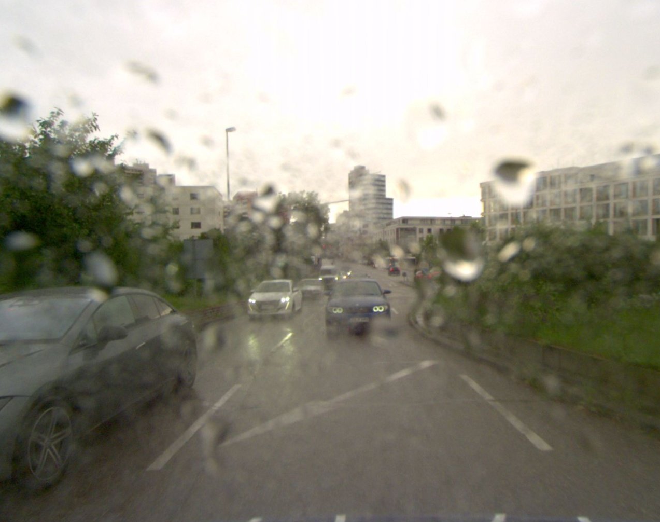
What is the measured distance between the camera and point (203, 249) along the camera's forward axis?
19311mm

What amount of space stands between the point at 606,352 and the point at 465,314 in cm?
408

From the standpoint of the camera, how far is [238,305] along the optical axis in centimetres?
2192

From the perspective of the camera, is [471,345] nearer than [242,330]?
Yes

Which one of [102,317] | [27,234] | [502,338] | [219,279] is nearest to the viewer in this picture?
[102,317]

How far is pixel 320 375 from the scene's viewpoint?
7.84 m

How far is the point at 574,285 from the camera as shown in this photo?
338 inches

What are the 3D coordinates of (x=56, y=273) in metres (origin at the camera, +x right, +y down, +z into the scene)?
(-7.43, 0.38, 13.11)

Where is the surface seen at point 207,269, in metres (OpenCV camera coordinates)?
(-4.94, 0.39, 19.34)

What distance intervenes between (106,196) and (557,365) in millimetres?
13251

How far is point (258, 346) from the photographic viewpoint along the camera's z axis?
11.3 metres

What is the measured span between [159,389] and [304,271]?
49.9 metres

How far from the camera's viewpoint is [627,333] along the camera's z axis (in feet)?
22.1

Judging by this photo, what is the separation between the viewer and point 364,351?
32.9 feet

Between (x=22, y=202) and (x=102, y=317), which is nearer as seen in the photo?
(x=102, y=317)

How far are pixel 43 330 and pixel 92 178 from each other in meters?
9.60

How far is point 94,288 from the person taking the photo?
1384 centimetres

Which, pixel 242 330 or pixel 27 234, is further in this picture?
pixel 242 330

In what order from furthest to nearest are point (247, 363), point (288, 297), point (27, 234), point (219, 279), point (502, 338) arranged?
point (219, 279) → point (288, 297) → point (27, 234) → point (247, 363) → point (502, 338)

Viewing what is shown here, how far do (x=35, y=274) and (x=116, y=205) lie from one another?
3.87 m

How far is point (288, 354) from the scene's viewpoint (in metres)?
9.96

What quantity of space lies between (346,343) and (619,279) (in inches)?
235

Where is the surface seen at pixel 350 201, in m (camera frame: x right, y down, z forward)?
(1.42, -3.82, 30.80)
